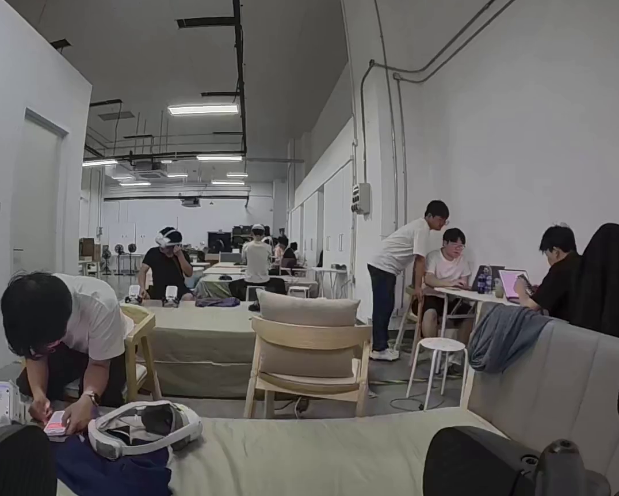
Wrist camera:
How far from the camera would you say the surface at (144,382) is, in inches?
49.8 in

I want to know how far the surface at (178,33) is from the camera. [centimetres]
521.1 cm

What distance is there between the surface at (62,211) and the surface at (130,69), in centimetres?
526.9 cm

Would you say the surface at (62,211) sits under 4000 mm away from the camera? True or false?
true

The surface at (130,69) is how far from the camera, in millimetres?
6117 mm

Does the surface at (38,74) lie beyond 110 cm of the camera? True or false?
true

